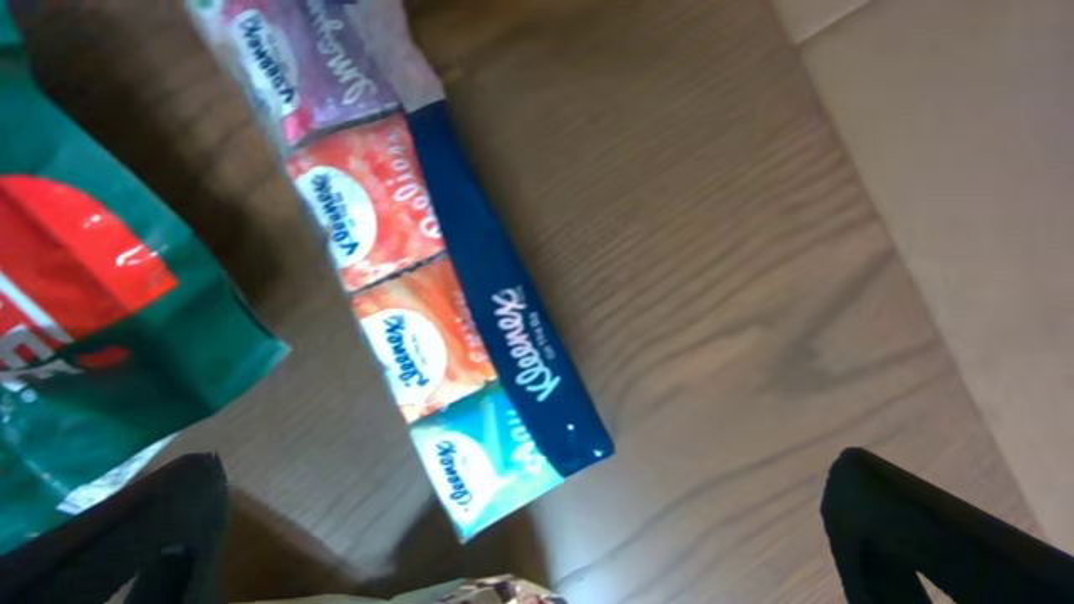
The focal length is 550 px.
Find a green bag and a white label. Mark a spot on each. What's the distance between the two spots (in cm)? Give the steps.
Green bag: pixel (136, 344), depth ≈ 20.2 cm
White label: pixel (338, 198), depth ≈ 18.9 cm
Difference in the image plane ≈ 9.6 cm
Depth difference = 20.2 - 18.9 = 1.3 cm
Distance = sqrt(difference in the image plane^2 + depth difference^2) = sqrt(9.6^2 + 1.3^2) = 9.7 cm
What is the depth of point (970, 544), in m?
0.064
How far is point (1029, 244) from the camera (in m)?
0.236
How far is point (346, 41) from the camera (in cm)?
18.5
